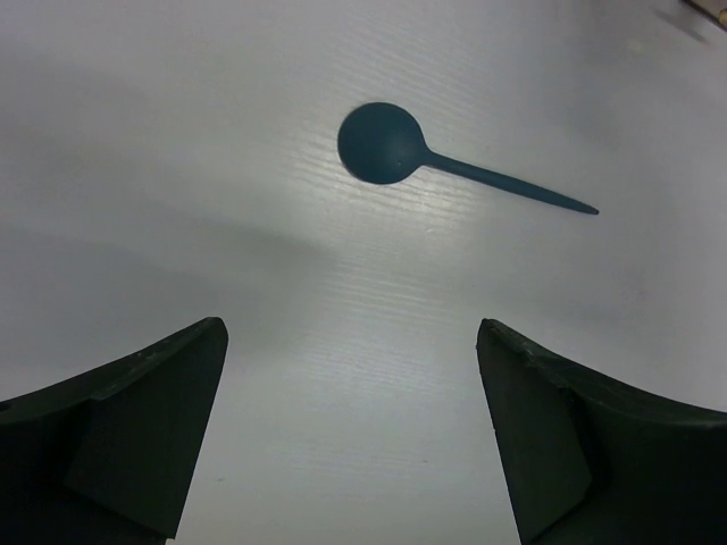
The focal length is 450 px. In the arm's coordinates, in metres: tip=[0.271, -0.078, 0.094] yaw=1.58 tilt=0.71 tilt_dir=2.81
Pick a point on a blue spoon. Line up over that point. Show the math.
Blue spoon: pixel (382, 147)
Going straight down, the gripper lands at: (305, 269)
Error right in the picture ~ 0.042 m
Error up in the picture ~ 0.065 m
Picture right, in the arm's axes = (cos(yaw), sin(yaw)) = (cos(1.58), sin(1.58)) = (-0.009, 1.000)
Picture up, in the arm's axes = (-sin(yaw), cos(yaw)) = (-1.000, -0.009)
Move = error right * picture right + error up * picture up = 0.042 * (-0.009, 1.000) + 0.065 * (-1.000, -0.009) = (-0.065, 0.041) m
Goal = tip + move = (0.271, -0.078) + (-0.065, 0.041) = (0.206, -0.037) m
Distance to move = sqrt((-0.065)**2 + 0.041**2) = 0.077 m
Lined up to begin with (within 0.02 m)? 0.077 >= 0.02, so no
